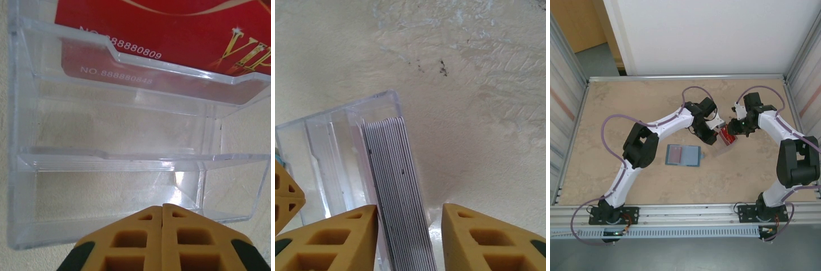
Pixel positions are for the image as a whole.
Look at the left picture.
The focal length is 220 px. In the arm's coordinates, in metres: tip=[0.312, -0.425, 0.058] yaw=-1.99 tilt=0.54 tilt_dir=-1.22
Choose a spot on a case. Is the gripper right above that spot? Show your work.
Case: pixel (122, 141)
Going straight down, the gripper lands at: (133, 186)
Offset right in the image ≈ -0.006 m
Offset up in the image ≈ 0.027 m
Image right, in the arm's axes = (cos(yaw), sin(yaw)) = (cos(-1.99), sin(-1.99)) = (-0.407, -0.913)
Image up, in the arm's axes = (-sin(yaw), cos(yaw)) = (0.913, -0.407)
Move = offset right × image right + offset up × image up = -0.006 × (-0.407, -0.913) + 0.027 × (0.913, -0.407) = (0.027, -0.006) m
New position = tip + move = (0.312, -0.425) + (0.027, -0.006) = (0.339, -0.431) m
Distance to move = √(0.027² + (-0.006)²) = 0.028 m
Lined up (within 0.02 m)? 0.028 ≥ 0.02, so no
